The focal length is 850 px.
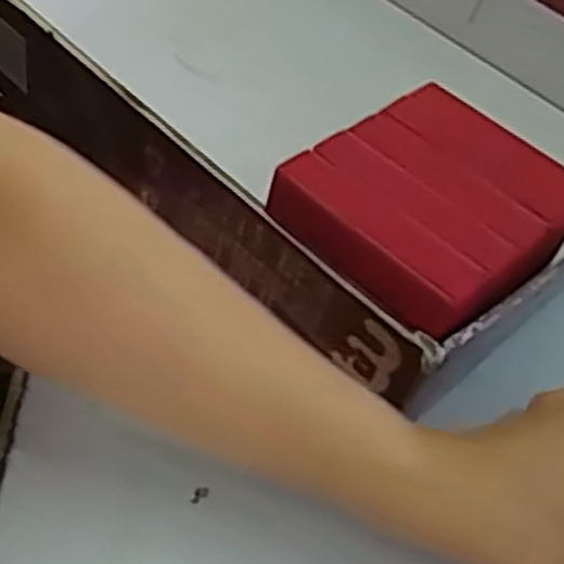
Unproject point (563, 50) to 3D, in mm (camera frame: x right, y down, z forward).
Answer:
(177, -147, 547)

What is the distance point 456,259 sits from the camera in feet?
1.07

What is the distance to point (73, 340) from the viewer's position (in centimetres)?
28.9

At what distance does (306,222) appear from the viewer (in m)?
0.34

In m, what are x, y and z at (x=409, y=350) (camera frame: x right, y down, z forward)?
(0.048, 0.026, 0.327)

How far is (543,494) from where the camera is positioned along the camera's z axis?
0.29 m

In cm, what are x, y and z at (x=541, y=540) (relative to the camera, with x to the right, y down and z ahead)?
(8.3, 8.3, 28.6)

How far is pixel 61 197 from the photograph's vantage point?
0.921 ft

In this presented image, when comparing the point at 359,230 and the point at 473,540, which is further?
the point at 359,230

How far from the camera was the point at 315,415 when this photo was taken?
0.30 metres

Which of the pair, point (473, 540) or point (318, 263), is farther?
point (318, 263)

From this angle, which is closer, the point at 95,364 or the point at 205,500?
the point at 95,364

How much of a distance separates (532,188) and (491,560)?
148mm

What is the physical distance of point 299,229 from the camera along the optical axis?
0.34 m

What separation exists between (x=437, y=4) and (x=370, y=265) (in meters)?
0.34

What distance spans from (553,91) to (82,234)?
0.39m

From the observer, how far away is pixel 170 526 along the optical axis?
336 millimetres

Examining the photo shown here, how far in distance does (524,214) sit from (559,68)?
24.7cm

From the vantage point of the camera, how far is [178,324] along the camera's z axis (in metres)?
0.29

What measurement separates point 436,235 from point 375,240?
0.02m

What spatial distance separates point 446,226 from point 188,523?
0.505 feet
